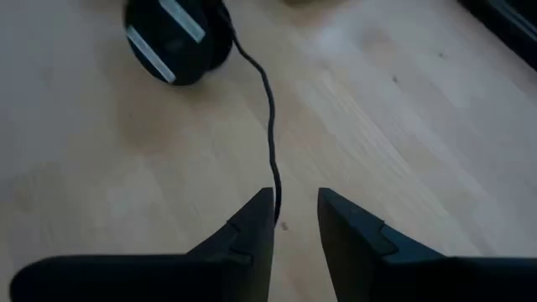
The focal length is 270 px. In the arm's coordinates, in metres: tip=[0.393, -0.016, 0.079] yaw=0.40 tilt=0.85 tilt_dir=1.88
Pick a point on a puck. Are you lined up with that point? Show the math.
Puck: pixel (179, 41)
Where the gripper would land if lowered straight down: (273, 236)
Offset right in the image ≈ -0.068 m
Offset up in the image ≈ 0.110 m
Image right, in the arm's axes = (cos(yaw), sin(yaw)) = (cos(0.40), sin(0.40)) = (0.921, 0.389)
Image up, in the arm's axes = (-sin(yaw), cos(yaw)) = (-0.389, 0.921)
Move = offset right × image right + offset up × image up = -0.068 × (0.921, 0.389) + 0.110 × (-0.389, 0.921) = (-0.105, 0.075) m
New position = tip + move = (0.393, -0.016) + (-0.105, 0.075) = (0.288, 0.059) m
Distance to move = √((-0.105)² + 0.075²) = 0.129 m
Lined up (within 0.02 m)? 0.129 ≥ 0.02, so no
